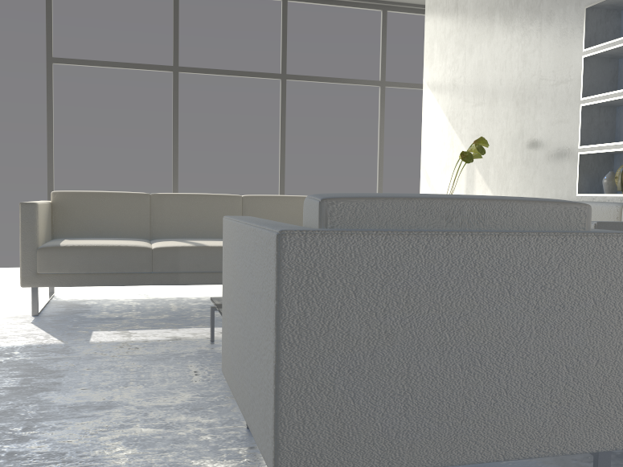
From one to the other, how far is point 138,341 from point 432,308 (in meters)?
2.17

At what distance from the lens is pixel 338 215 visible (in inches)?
50.8

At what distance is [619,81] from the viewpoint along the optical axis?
3.72 m

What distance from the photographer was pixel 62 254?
12.4 feet

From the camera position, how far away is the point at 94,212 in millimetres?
4386

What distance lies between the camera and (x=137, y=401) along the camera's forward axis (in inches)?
88.7

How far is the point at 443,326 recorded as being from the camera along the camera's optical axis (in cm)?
128

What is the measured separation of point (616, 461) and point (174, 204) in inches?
129

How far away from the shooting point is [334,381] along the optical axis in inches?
48.7

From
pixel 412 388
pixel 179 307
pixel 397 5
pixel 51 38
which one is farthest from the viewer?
pixel 397 5

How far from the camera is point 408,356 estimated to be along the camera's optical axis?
4.15ft

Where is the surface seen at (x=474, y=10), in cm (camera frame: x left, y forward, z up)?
(-113, 492, 155)

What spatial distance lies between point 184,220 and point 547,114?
2.27 m

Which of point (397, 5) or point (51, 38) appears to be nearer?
point (51, 38)

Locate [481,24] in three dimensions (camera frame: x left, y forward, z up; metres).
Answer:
(-1.15, 4.83, 1.42)

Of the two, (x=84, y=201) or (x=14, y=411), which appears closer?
(x=14, y=411)

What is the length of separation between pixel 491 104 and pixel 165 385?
3109mm

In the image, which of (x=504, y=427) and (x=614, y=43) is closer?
(x=504, y=427)

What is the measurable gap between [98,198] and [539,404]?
11.6ft

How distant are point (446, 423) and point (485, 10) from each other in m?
4.04

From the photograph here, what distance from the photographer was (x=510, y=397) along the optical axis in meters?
1.32

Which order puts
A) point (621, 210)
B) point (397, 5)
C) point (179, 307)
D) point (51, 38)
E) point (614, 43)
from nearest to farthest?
point (621, 210)
point (614, 43)
point (179, 307)
point (51, 38)
point (397, 5)

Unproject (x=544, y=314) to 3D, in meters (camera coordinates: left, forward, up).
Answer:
(-0.44, 1.33, -0.15)
